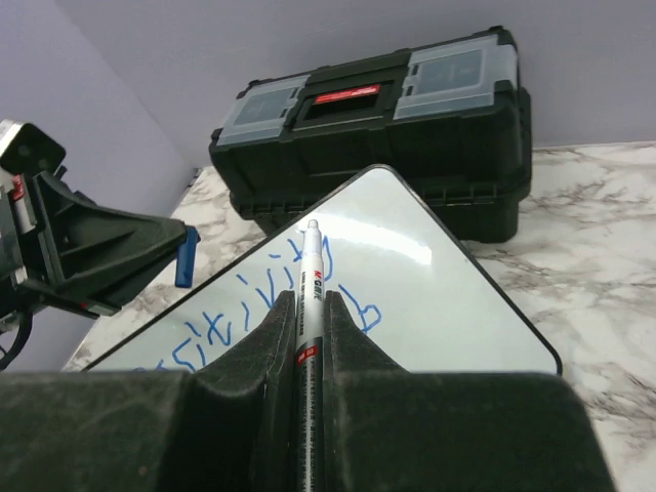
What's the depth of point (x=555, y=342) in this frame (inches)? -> 17.3 in
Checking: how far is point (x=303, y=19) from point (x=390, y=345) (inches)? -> 19.1 in
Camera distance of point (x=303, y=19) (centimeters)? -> 59.3 cm
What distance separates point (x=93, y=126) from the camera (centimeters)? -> 78.1 cm
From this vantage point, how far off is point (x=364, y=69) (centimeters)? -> 53.7 cm
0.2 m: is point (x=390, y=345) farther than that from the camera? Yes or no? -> yes
